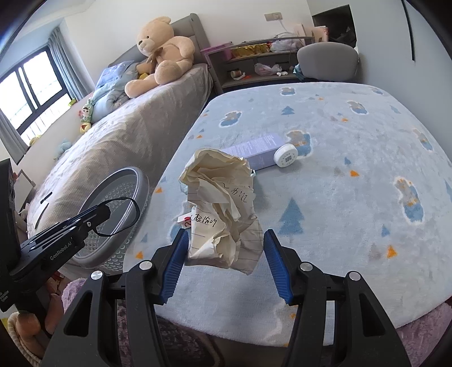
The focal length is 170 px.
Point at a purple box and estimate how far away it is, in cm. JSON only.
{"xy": [259, 150], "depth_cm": 25.6}
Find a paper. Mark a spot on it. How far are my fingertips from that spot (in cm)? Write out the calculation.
Where the fingertips would meet: at (228, 237), depth ≈ 12.9 cm
Paper: at (226, 231), depth ≈ 9.7 cm
Forward = object depth - fingertip depth = 9.7 - 12.9 = -3.2 cm
Right of the fingertips ≈ -0.1 cm
Down from the fingertips ≈ -1.3 cm
Straight-line distance = √(forward² + right² + down²) = √((-3.2)² + (-0.1)² + (-1.3)²) = 3.5 cm
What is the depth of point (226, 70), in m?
1.302
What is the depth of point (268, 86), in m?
0.536
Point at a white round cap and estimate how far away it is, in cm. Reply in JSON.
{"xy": [286, 154], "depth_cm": 24.0}
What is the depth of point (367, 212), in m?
0.168
